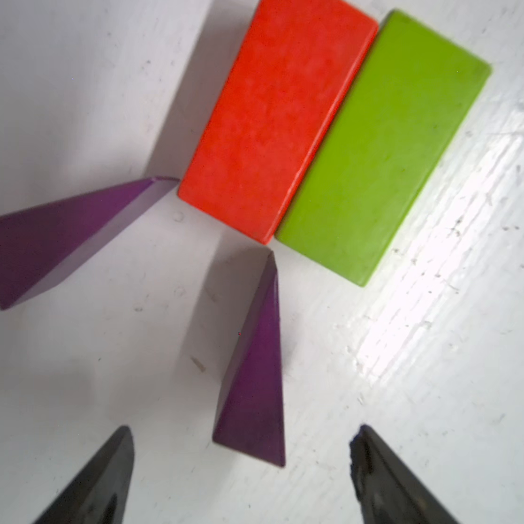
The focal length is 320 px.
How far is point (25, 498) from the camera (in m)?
0.150
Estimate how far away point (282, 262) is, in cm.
12.0
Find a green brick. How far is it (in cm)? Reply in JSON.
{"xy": [421, 79], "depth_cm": 7.9}
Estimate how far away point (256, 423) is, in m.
0.102
